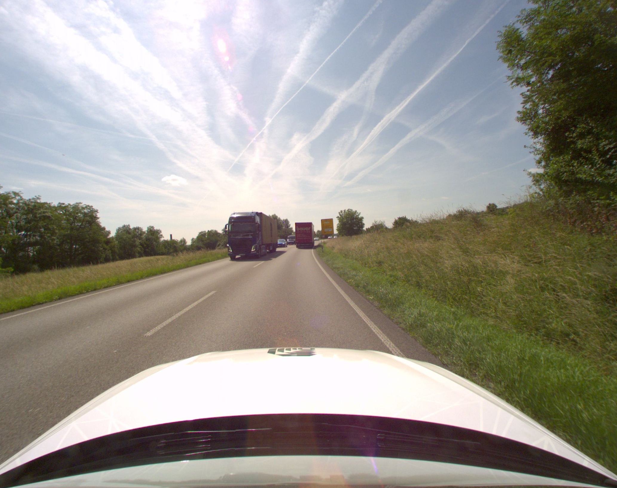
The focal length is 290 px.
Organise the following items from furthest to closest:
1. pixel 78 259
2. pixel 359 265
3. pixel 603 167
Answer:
pixel 78 259 → pixel 359 265 → pixel 603 167

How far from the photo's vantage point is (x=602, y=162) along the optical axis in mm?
7846

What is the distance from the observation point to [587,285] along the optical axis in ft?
16.1

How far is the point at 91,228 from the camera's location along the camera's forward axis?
66.5 meters

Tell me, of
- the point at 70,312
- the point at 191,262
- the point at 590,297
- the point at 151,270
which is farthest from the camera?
the point at 191,262

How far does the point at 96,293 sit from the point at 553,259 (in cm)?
1181

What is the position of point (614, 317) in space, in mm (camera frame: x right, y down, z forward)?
(4006, 949, 4169)

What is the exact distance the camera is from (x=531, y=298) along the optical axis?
519 cm

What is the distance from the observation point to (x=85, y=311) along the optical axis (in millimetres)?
6247

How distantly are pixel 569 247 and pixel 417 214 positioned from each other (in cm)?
966

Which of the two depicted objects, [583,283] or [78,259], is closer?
[583,283]

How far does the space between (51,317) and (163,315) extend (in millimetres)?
2400

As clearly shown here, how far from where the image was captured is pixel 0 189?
43.9m

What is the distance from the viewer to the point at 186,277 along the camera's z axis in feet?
39.5

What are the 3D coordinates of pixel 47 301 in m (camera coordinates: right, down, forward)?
(-7.14, 1.54, 7.43)

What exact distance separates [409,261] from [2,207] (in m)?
61.9

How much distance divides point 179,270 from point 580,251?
15.2 meters

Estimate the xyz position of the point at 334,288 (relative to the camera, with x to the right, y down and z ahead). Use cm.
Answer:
(75, 134, 893)

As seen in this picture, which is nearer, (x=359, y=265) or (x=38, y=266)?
(x=359, y=265)

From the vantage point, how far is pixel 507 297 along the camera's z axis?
18.6 feet

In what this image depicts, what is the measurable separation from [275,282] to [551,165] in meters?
8.59

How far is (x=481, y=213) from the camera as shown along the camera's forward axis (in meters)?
12.0

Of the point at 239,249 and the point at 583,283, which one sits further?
the point at 239,249
